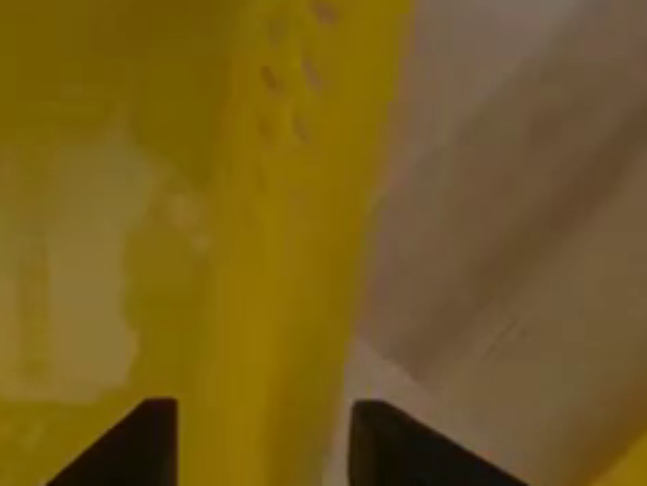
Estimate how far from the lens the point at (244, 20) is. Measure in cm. 13.6 centimetres
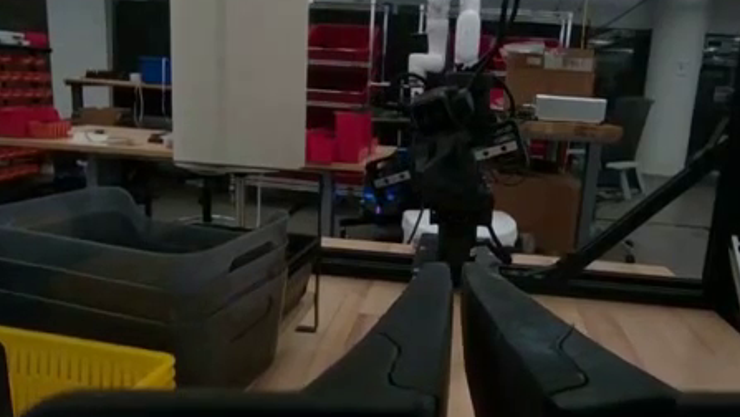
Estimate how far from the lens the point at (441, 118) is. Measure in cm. 60.3 centimetres
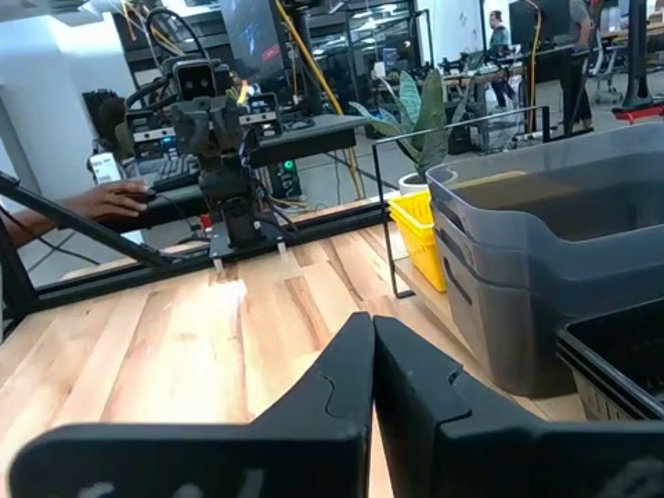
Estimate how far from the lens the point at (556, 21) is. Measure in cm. 365.1 centimetres
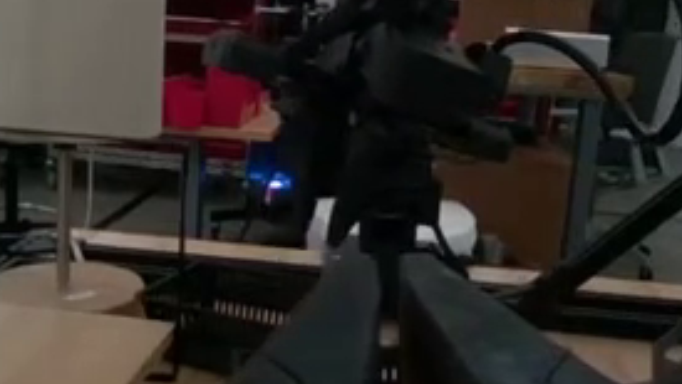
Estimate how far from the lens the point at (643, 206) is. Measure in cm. 77.2 centimetres
